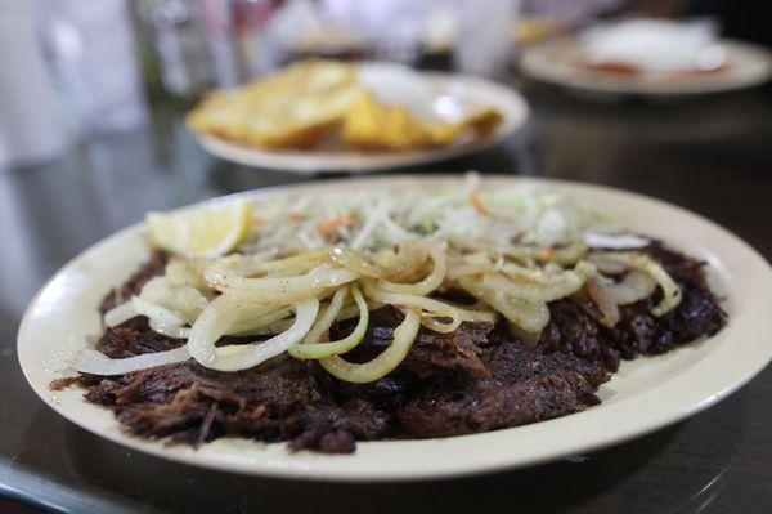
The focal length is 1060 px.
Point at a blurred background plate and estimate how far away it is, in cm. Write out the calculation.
Pixel: (389, 159)
Edge pixels: (209, 151), (528, 110)
Span in the image = sqrt((528 - 209)**2 + (151 - 110)**2) = 322 px
True span ~ 20.9 cm
Depth = focal length * true span / span in the image = 1060 * 20.9 / 322 = 68.8 cm
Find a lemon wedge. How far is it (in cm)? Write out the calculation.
Pixel: (202, 229)
Edge pixels: (152, 235), (248, 223)
Span in the image = sqrt((248 - 152)**2 + (235 - 223)**2) = 97 px
True span ~ 4.7 cm
Depth = focal length * true span / span in the image = 1060 * 4.7 / 97 = 51.4 cm
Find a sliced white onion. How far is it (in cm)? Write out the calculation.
Pixel: (287, 286)
Edge pixels: (223, 291), (358, 277)
Span in the image = sqrt((358 - 223)**2 + (291 - 277)**2) = 136 px
True span ~ 5.3 cm
Depth = focal length * true span / span in the image = 1060 * 5.3 / 136 = 41.3 cm
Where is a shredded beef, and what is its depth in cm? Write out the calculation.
Pixel: (407, 393)
Edge pixels: (57, 383), (721, 326)
Span in the image = sqrt((721 - 57)**2 + (383 - 326)**2) = 666 px
True span ~ 25.0 cm
Depth = focal length * true span / span in the image = 1060 * 25.0 / 666 = 39.8 cm
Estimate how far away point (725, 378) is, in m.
0.379
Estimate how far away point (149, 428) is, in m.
0.372
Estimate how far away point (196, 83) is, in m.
0.938
